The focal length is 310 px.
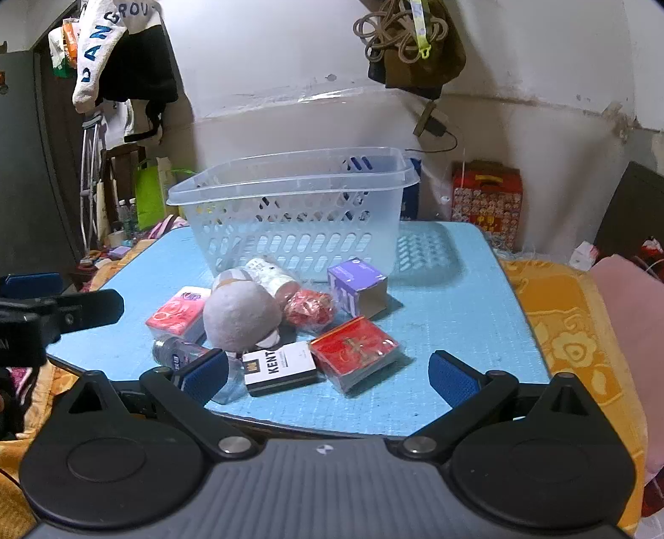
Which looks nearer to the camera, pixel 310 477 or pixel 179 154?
pixel 310 477

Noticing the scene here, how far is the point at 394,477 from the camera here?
0.04 meters

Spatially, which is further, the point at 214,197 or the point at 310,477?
the point at 214,197

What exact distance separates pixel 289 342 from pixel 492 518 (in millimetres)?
257

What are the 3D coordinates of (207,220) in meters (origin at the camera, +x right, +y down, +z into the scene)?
(-0.141, -0.056, 0.334)

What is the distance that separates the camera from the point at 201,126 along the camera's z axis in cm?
115.5

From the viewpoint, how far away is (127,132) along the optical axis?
1.09m

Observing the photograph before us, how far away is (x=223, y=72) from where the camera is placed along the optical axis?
1021mm

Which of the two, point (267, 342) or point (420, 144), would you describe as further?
point (420, 144)

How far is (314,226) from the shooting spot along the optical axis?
323 millimetres

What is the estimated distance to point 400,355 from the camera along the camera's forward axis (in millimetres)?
257

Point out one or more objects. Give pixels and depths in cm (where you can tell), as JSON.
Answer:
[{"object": "red carton", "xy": [487, 198], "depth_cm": 98.2}, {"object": "clear plastic basket", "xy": [291, 181]}, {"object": "blue table", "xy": [451, 299], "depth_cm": 31.7}, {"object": "pink cushion", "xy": [630, 311]}, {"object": "orange blanket", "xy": [573, 333], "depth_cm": 51.5}]

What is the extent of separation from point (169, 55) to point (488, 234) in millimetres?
1507

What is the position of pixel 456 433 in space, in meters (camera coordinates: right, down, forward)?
(0.027, 0.035, 0.057)

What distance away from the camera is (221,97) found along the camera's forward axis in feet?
3.54

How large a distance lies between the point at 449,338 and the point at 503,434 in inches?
9.03

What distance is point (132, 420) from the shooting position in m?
0.05

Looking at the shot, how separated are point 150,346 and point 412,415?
0.26 metres
